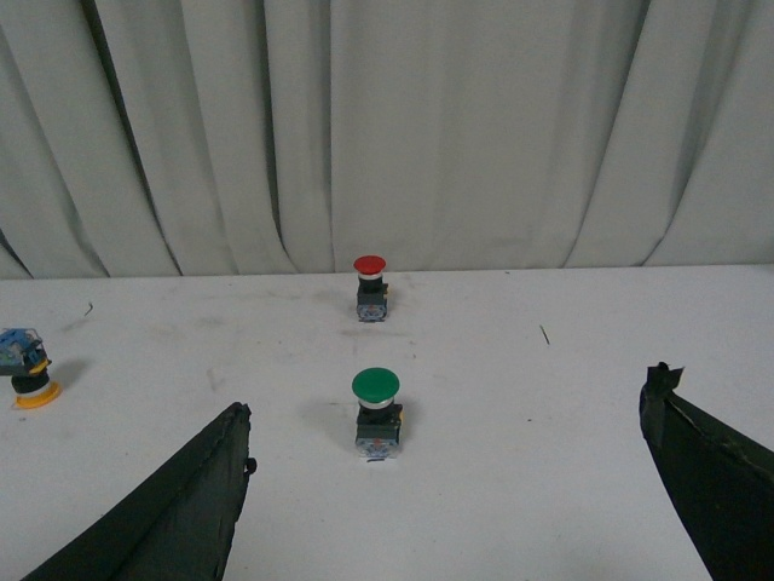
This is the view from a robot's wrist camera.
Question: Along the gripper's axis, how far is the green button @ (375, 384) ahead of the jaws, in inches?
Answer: Around 8.8 inches forward.

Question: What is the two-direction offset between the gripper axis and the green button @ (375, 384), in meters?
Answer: It's 0.018 meters left and 0.184 meters down in the gripper's frame.

